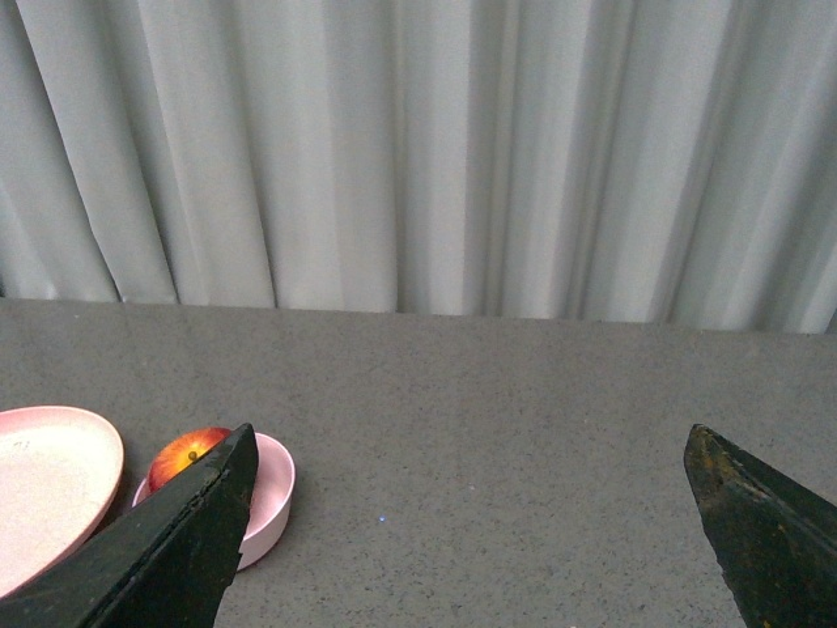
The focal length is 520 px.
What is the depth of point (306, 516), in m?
0.433
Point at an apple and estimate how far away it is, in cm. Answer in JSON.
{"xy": [187, 448], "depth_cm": 38.6}
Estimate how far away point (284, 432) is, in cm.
52.2
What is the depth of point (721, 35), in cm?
54.0
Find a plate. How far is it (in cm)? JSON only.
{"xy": [62, 454], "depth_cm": 49.2}
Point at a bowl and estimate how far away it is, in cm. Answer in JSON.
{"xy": [277, 474], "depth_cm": 43.4}
